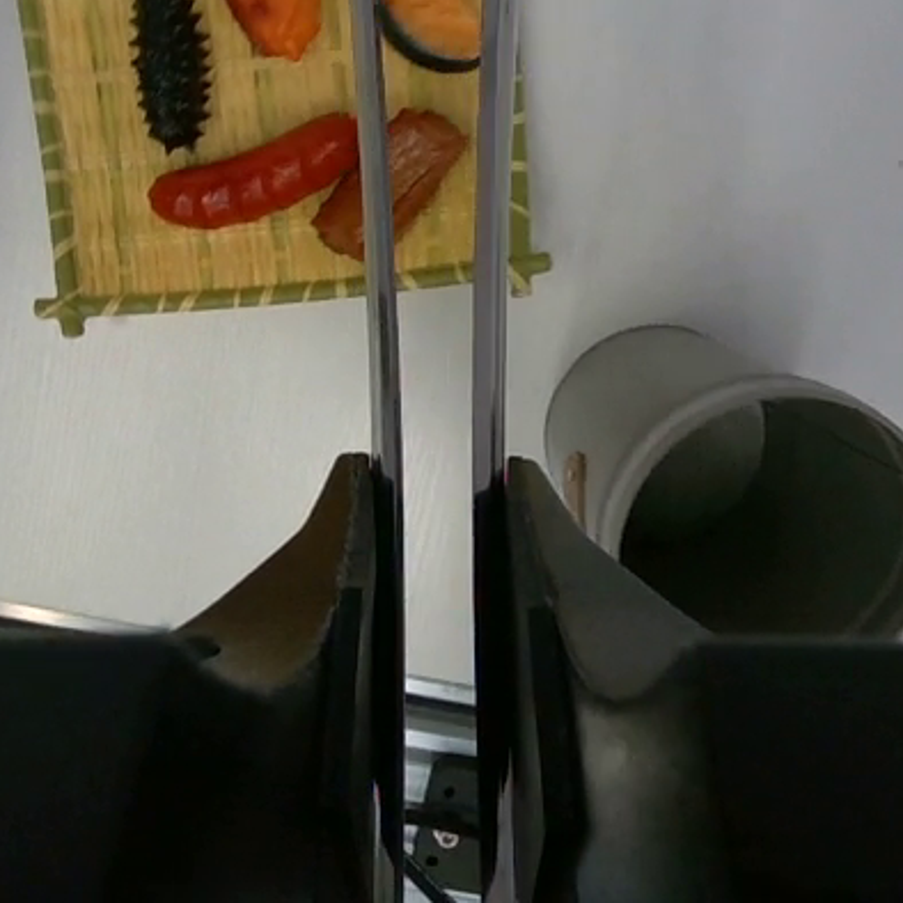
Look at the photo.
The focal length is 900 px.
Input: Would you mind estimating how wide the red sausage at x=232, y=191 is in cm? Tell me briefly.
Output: Somewhere near 2.5 cm.
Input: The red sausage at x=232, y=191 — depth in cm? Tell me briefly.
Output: The depth is 37.5 cm.
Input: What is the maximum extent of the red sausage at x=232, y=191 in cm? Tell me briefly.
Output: Best guess, 9.0 cm.
